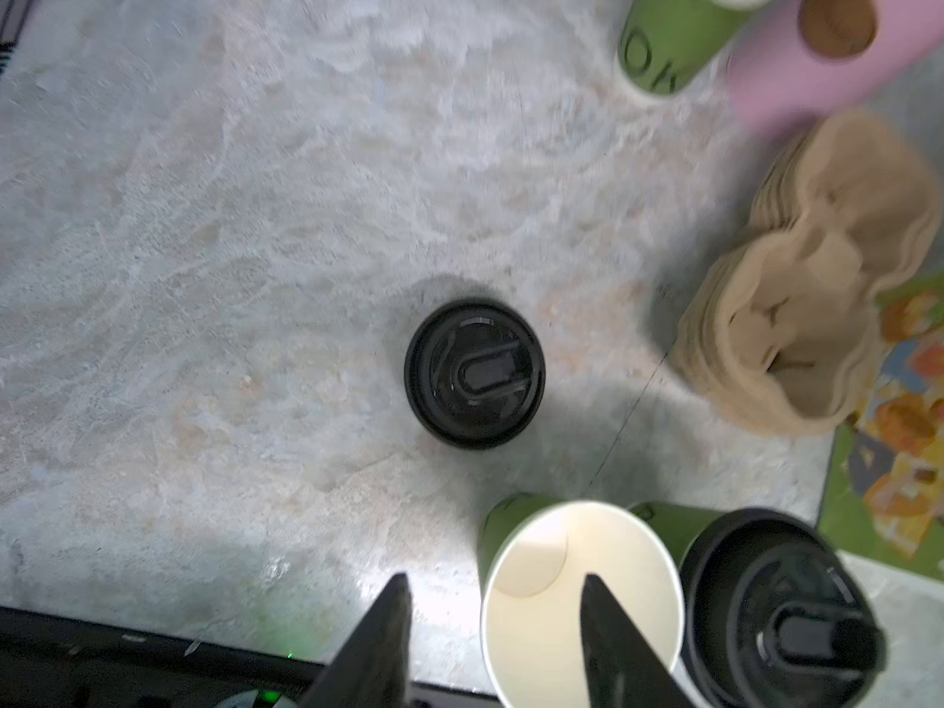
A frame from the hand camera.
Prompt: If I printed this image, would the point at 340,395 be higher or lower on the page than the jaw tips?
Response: Higher

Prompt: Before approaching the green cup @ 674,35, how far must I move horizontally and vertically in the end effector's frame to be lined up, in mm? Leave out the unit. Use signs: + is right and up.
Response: (126, 153)

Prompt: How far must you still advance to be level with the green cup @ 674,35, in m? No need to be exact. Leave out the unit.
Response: 0.27

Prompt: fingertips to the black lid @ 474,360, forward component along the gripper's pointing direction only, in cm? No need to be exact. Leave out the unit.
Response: 15

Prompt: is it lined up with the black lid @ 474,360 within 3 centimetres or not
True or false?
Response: True

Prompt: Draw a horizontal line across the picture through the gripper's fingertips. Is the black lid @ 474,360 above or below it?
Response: Above

